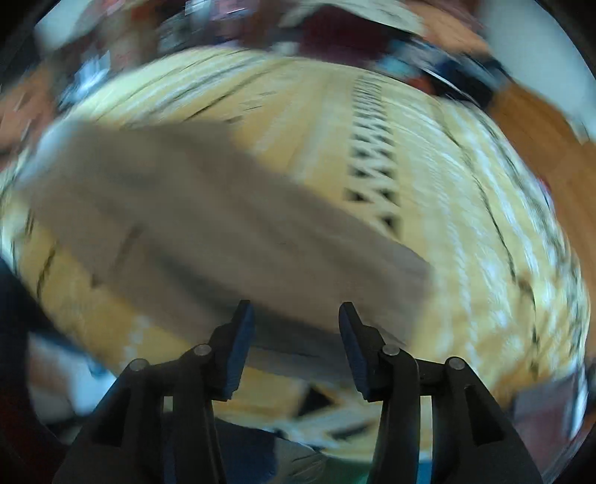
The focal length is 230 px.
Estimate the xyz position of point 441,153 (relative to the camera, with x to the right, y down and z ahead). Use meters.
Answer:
(0.436, -0.283, 0.546)

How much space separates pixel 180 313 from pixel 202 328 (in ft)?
0.092

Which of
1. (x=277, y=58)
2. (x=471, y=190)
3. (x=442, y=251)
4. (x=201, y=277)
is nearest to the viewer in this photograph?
(x=201, y=277)

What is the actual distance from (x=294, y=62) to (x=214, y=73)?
1.596 ft

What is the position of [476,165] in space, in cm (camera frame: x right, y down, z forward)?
(57.9, -26.6, 53.2)

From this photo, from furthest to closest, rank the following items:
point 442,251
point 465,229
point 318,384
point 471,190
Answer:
point 471,190, point 465,229, point 442,251, point 318,384

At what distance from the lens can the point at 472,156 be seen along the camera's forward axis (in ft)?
1.800

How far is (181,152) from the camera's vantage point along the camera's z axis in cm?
26.3

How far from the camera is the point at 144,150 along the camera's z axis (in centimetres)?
26.0

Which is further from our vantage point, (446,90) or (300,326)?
(446,90)

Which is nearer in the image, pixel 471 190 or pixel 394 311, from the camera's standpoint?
pixel 394 311

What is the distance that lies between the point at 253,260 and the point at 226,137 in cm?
19.8

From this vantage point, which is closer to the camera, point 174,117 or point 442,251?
point 442,251

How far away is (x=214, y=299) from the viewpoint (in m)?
0.216

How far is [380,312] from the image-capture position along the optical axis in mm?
237

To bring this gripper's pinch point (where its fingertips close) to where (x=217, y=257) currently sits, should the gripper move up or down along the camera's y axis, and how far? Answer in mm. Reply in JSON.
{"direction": "up", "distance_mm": 27}

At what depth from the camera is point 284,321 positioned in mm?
203

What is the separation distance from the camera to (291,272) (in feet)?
0.771

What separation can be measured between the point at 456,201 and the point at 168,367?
1.854 feet

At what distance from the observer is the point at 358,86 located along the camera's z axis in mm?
777

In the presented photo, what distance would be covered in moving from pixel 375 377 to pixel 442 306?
260 mm

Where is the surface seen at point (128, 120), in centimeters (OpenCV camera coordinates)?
(-40.6, -30.6, 37.3)

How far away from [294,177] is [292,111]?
0.268 metres

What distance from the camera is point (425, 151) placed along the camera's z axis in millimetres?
528

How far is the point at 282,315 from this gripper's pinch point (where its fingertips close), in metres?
0.083

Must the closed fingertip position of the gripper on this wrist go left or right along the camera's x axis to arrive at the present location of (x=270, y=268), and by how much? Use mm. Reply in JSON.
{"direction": "left", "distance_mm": 29}

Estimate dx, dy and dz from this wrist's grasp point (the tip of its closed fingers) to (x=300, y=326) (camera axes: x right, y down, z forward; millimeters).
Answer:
(2, 35, 71)
